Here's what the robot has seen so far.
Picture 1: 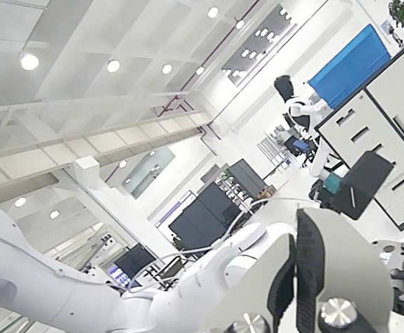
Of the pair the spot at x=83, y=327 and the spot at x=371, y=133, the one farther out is the spot at x=371, y=133.
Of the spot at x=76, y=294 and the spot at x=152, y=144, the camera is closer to the spot at x=76, y=294.
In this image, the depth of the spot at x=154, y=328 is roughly 47 cm.
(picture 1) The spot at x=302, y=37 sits 572 cm from the camera.
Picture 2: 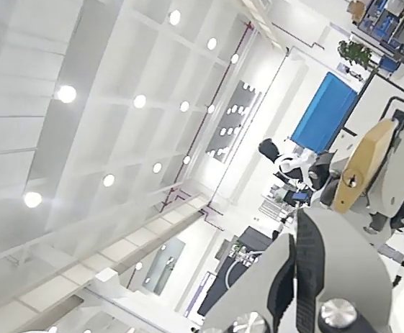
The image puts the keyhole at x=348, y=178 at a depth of 20 cm.
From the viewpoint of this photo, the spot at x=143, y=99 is 544 cm away.
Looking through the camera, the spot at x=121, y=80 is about 490 cm away.
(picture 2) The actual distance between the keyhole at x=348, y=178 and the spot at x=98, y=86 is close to 471 cm.
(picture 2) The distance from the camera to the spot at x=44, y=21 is 377 cm.
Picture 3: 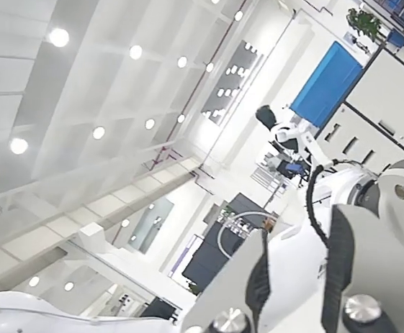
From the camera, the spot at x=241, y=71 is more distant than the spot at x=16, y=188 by 167 cm.
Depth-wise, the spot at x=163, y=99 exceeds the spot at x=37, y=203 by 123 cm.
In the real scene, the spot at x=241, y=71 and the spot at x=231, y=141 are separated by 125 cm, point to point.
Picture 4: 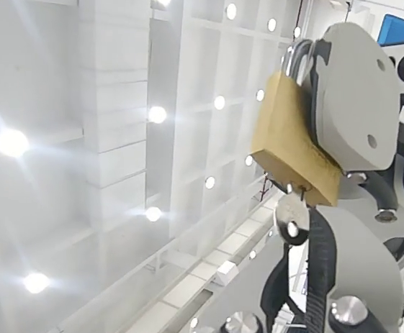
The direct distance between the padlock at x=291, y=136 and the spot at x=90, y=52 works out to 399 cm.
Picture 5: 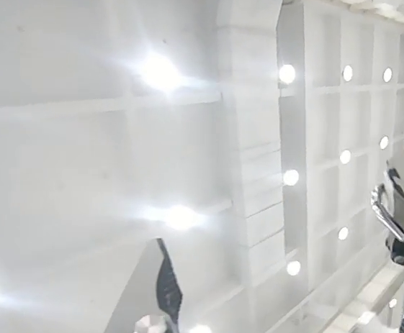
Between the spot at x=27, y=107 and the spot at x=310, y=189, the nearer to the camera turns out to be the spot at x=27, y=107.
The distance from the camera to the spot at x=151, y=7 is 344 cm.
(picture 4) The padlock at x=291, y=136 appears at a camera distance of 11 cm.
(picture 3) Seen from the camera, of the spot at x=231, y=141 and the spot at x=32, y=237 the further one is the spot at x=231, y=141.
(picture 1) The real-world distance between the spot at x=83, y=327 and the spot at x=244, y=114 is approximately 529 cm.
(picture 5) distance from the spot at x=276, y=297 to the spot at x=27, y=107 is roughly 360 cm
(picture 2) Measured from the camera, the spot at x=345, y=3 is 505 cm away.
